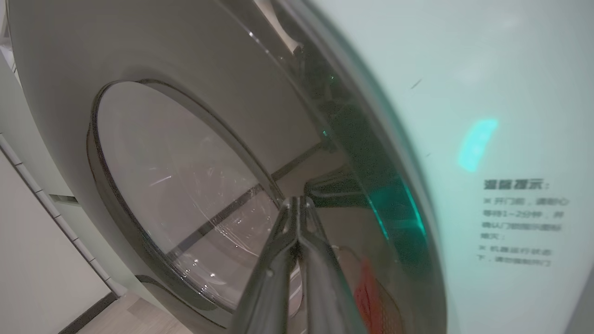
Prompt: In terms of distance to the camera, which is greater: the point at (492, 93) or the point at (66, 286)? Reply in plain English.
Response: Ranking the point at (492, 93) and the point at (66, 286) by depth, the farther comes out as the point at (66, 286).

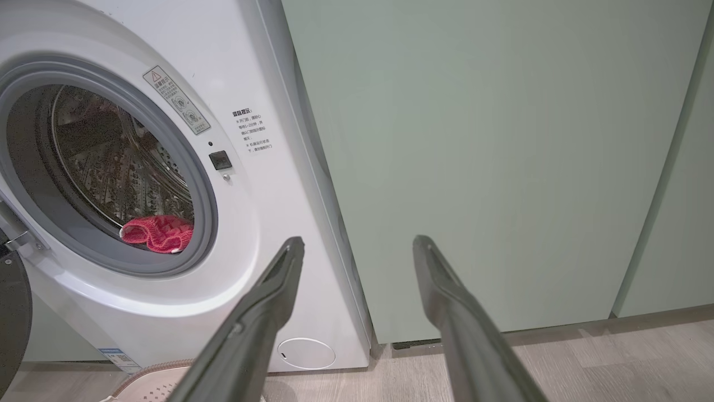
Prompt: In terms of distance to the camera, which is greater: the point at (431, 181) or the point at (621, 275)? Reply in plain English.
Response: Ranking the point at (431, 181) and the point at (621, 275) by depth, the farther comes out as the point at (621, 275).

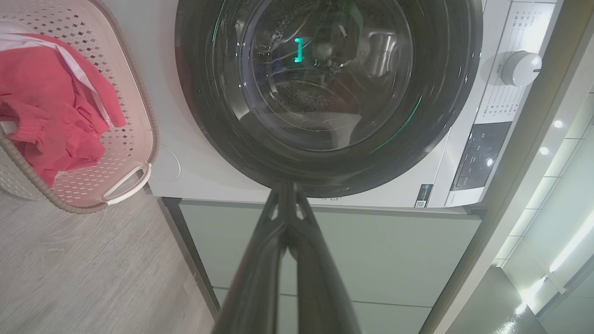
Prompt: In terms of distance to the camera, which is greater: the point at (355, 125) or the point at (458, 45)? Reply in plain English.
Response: Ranking the point at (355, 125) and the point at (458, 45) by depth, the farther comes out as the point at (355, 125).

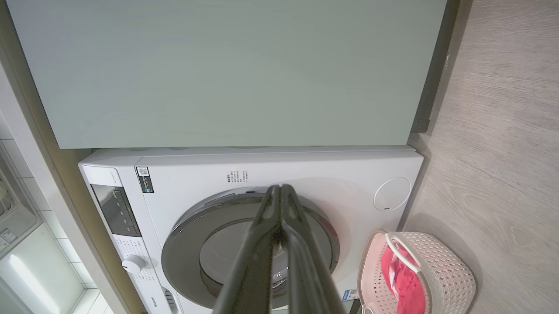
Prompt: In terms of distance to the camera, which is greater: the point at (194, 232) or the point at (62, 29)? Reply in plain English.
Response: Ranking the point at (194, 232) and the point at (62, 29) by depth, the farther comes out as the point at (194, 232).

